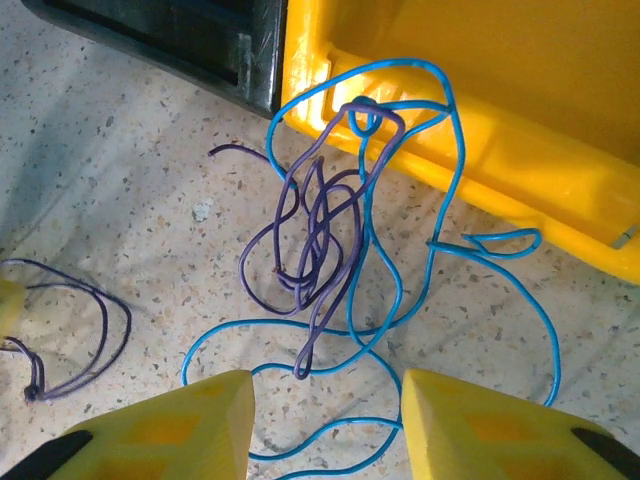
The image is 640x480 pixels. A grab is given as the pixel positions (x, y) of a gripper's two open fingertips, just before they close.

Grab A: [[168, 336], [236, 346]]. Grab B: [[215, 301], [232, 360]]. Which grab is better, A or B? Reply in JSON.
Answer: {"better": "B", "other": "slips"}

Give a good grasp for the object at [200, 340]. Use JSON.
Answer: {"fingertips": [[215, 297], [237, 362]]}

